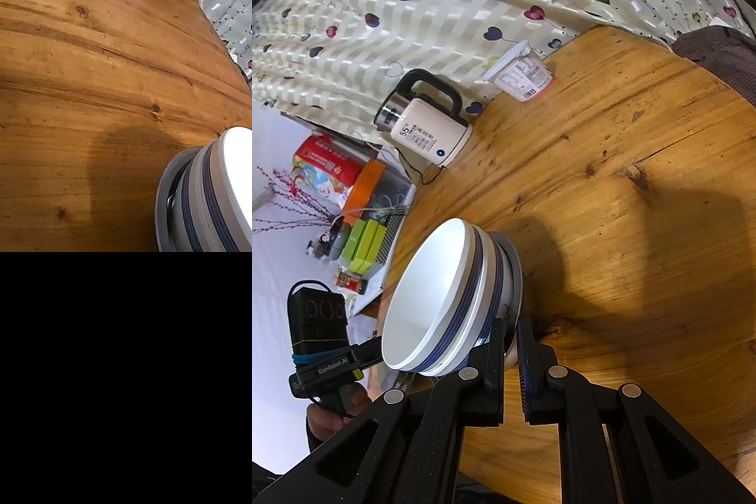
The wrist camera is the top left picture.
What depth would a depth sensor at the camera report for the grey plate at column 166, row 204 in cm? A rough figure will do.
about 14 centimeters

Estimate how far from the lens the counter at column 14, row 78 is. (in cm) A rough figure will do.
about 18 centimeters

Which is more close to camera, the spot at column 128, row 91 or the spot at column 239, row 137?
the spot at column 239, row 137

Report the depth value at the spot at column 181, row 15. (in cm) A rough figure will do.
about 46 centimeters

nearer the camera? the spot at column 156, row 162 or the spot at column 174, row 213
the spot at column 174, row 213

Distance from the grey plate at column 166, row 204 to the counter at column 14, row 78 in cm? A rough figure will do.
about 13 centimeters

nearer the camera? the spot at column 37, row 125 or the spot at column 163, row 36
the spot at column 37, row 125

